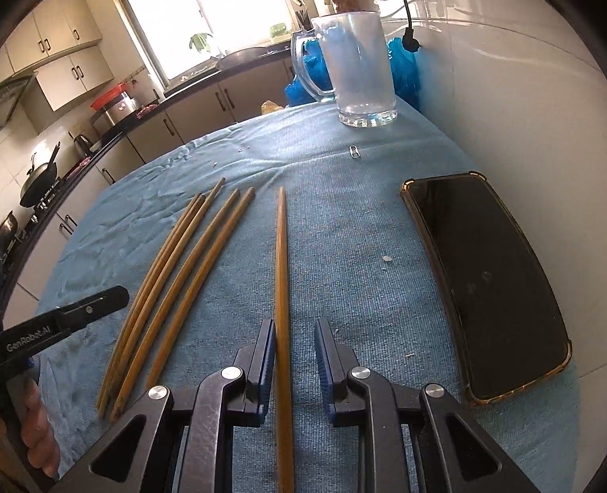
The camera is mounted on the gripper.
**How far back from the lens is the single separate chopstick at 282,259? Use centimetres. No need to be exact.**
16

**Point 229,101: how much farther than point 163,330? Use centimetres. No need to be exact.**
96

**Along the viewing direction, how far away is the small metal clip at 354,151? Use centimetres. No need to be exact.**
23

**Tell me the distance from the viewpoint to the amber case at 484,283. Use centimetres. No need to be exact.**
11

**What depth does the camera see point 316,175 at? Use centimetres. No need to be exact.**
22

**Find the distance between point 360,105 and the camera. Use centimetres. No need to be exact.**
26

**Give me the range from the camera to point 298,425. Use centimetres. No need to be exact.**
10

